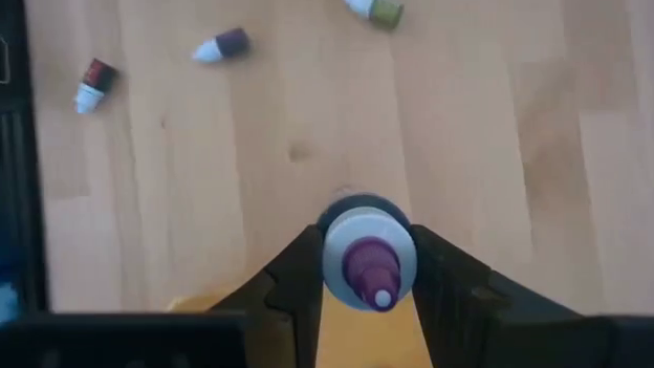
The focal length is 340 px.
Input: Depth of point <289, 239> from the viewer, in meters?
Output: The distance between the lens and point <289, 239> is 0.287 m.
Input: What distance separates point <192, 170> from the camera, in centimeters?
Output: The depth of point <192, 170> is 29.4 cm.
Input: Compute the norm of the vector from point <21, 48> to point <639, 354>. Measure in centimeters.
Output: Going straight from point <21, 48> to point <639, 354> covers 43.4 cm.
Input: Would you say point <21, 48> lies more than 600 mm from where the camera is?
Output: No
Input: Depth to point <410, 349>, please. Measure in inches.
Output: Point <410, 349> appears at a camera distance of 11.0 in.
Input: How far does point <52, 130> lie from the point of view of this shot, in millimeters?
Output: The distance between the lens and point <52, 130> is 306 mm.
